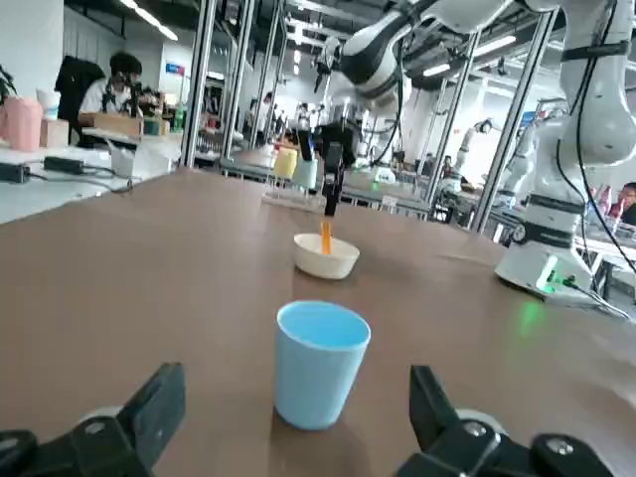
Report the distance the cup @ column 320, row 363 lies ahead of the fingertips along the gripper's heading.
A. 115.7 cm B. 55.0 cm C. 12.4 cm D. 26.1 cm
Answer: C. 12.4 cm
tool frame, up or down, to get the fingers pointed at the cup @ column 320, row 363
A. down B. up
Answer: A. down
